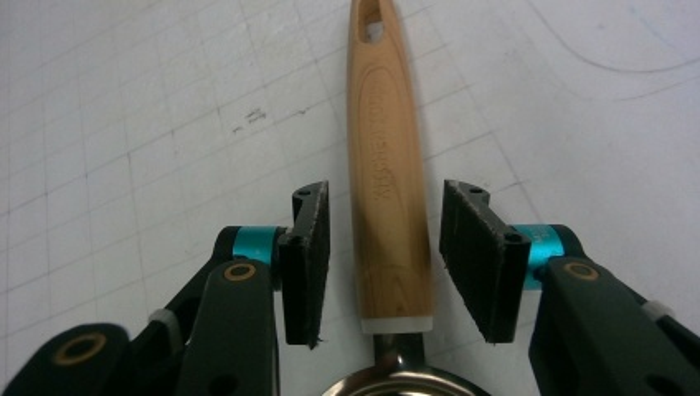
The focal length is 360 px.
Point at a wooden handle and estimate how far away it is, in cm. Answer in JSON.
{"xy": [390, 226], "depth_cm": 8.6}
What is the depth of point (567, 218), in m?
0.107
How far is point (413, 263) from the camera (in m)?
0.084
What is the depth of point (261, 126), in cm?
14.5
